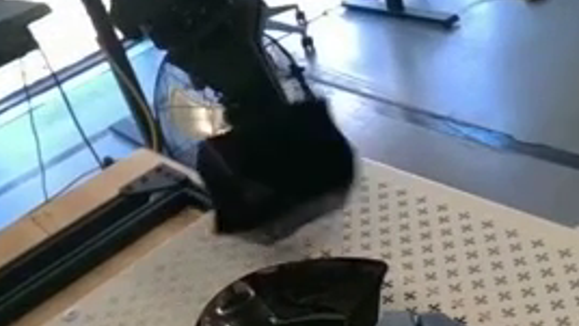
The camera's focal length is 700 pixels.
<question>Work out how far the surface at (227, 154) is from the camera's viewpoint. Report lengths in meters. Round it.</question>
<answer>Its depth is about 0.42 m.</answer>
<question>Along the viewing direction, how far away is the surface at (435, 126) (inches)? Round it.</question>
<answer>Close to 99 in.</answer>
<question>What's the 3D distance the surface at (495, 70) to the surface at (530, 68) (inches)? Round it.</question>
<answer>It comes to 5 in.</answer>
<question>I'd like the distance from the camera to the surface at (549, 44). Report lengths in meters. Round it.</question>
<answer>Roughly 2.79 m from the viewpoint.</answer>
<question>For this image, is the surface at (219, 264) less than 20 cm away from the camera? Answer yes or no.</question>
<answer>No</answer>
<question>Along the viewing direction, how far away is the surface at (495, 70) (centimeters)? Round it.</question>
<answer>It's roughly 275 cm from the lens.</answer>
